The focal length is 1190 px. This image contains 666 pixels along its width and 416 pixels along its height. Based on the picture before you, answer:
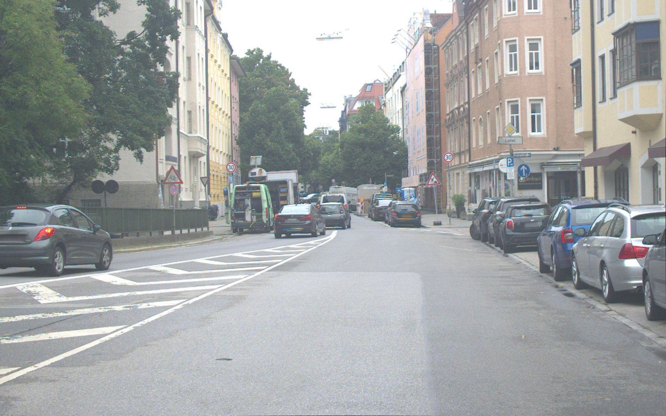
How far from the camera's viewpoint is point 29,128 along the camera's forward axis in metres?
42.0

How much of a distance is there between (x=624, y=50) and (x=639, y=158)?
477cm

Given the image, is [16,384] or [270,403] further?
[16,384]

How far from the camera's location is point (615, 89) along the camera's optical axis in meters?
47.5

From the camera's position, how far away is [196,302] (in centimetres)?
1765

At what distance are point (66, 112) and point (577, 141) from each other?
37753 millimetres

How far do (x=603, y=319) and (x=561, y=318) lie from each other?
564mm

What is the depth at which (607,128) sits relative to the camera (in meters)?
48.0

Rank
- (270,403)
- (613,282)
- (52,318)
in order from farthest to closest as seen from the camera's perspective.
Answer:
(613,282)
(52,318)
(270,403)

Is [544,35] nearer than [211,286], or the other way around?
[211,286]

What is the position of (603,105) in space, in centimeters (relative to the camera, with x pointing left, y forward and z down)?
(-1111, 4854, -398)

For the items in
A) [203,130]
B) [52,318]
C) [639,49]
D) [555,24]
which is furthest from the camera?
[203,130]

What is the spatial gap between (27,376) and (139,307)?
6675 millimetres

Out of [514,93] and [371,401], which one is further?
[514,93]

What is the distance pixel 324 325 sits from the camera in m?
14.6

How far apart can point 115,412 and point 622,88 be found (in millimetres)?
39763

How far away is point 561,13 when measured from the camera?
216 feet

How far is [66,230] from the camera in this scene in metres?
23.8

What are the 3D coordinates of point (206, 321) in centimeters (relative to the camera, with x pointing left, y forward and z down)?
(156, 1499, 148)

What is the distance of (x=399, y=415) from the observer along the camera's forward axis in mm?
8520

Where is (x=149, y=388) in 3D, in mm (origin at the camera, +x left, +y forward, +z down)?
(1462, 9598, 1484)

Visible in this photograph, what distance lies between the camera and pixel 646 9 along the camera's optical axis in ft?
127

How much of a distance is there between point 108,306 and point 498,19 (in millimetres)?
61930
